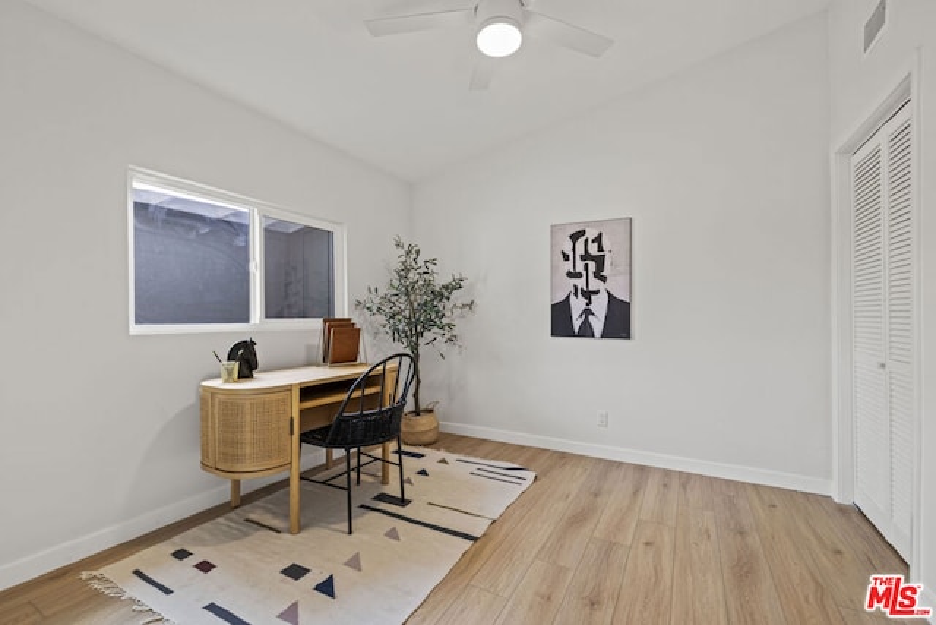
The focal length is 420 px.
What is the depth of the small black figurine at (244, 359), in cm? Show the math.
Edge pixels: (243, 339), (243, 378)
True span ≈ 22.0 cm
Span in the image = 378 − 339 = 39 px
Depth = focal length × true span ÷ span in the image = 420 × 22.0 ÷ 39 = 236.9 cm
